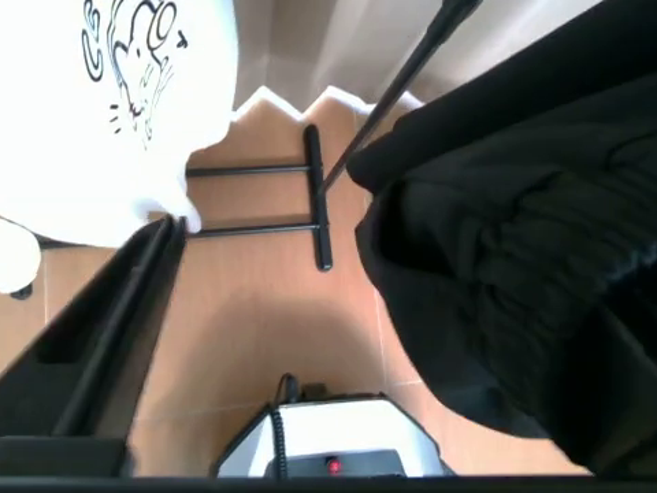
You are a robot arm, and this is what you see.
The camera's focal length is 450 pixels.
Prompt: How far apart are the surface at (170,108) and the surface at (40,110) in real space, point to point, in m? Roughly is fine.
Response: ~0.30 meters.

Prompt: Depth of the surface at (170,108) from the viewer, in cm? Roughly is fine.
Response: ~60 centimeters.

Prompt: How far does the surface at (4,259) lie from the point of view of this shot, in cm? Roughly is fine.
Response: ~33 centimeters.

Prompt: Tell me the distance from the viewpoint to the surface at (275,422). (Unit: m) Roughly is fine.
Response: ~0.84 meters.

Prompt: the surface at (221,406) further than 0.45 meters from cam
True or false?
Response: True.

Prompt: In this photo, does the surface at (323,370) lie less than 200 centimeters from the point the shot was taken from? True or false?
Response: True.

